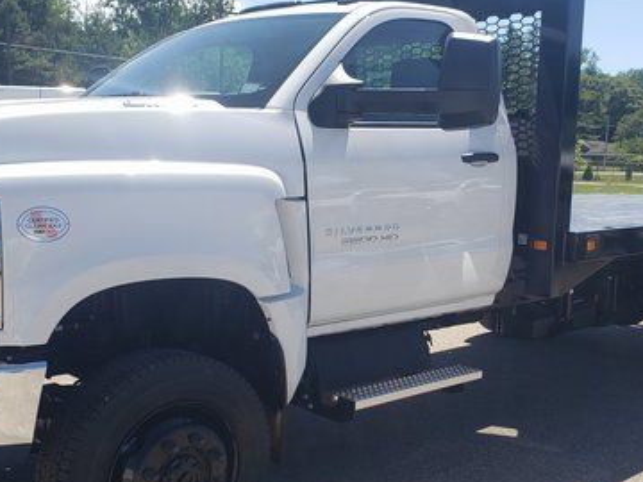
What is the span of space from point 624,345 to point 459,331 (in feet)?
4.84

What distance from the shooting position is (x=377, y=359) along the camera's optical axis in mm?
4159

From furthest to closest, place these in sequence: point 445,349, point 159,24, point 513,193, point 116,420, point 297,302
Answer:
point 159,24
point 445,349
point 513,193
point 297,302
point 116,420

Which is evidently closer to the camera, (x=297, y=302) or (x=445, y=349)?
(x=297, y=302)

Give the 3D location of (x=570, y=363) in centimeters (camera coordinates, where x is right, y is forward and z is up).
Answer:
(202, 709, -99)

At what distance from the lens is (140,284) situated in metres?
3.26

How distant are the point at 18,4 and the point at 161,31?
2020 centimetres

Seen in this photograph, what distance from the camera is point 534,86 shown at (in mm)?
4720

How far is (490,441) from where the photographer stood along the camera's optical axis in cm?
508

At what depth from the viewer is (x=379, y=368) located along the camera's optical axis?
4144mm

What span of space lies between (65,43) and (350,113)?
6399 centimetres

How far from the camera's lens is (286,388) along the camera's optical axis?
3664 mm

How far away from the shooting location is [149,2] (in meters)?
79.6

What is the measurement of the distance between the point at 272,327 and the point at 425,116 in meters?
1.37

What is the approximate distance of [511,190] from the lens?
15.1 ft

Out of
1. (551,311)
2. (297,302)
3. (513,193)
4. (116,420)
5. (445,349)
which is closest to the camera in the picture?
(116,420)

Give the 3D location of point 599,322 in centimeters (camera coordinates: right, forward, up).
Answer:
(195, 613, -57)

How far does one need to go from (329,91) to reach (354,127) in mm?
224

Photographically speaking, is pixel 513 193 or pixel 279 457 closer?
pixel 279 457

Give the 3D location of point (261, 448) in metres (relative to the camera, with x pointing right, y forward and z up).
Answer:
(-0.24, 3.49, -0.83)

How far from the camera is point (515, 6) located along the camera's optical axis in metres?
4.80

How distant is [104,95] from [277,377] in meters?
1.67

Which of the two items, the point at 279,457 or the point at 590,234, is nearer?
the point at 279,457
